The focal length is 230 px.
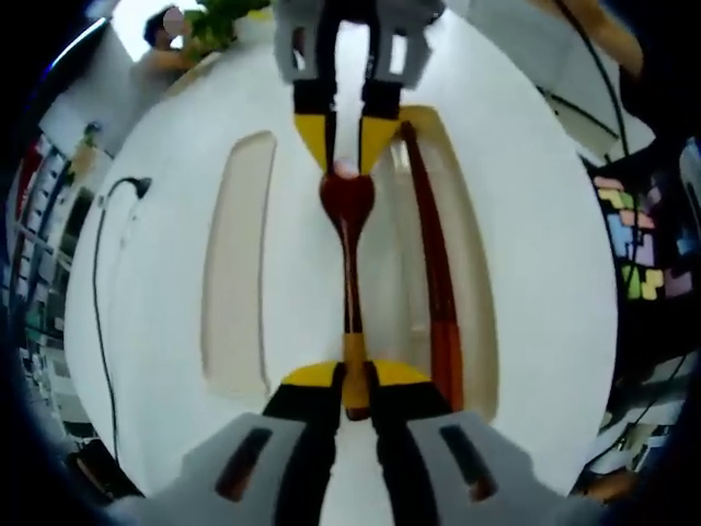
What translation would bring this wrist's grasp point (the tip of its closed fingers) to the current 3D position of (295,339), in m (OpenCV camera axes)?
(-0.036, -0.001, 0.010)

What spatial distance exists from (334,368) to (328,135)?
0.130m

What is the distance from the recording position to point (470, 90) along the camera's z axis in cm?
19.8

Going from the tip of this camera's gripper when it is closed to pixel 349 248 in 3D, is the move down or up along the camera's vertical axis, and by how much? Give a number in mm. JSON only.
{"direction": "up", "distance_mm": 58}

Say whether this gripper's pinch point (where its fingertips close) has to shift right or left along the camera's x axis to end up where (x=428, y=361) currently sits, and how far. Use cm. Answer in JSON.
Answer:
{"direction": "right", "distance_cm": 4.4}

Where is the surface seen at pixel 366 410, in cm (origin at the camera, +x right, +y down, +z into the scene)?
(0.6, 8.9, 11.5)

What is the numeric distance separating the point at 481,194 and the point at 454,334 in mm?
105

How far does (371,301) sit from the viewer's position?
5.35 inches

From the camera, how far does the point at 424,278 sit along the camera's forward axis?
0.443 feet

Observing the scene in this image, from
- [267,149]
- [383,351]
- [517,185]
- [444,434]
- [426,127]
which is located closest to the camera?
[444,434]

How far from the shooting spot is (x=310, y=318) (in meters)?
0.138

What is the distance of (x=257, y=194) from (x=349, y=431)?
19.0cm

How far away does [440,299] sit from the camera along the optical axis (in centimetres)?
12.4

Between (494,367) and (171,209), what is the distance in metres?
0.329

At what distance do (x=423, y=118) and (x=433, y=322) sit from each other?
0.547ft

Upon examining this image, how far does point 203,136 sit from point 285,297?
11.11 inches

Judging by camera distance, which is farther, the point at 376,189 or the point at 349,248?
the point at 376,189

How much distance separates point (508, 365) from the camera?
110 millimetres

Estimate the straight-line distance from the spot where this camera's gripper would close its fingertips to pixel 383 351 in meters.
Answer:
0.018

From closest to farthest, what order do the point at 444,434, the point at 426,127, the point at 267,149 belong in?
the point at 444,434 → the point at 426,127 → the point at 267,149

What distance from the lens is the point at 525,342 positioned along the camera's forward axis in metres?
0.112

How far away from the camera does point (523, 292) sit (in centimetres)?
12.3

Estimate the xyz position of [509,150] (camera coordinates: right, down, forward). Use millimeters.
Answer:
(142, -102, 160)

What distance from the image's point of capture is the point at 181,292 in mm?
159

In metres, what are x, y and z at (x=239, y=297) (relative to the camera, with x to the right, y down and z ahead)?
(-0.085, 0.027, 0.149)

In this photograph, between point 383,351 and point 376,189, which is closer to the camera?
point 383,351
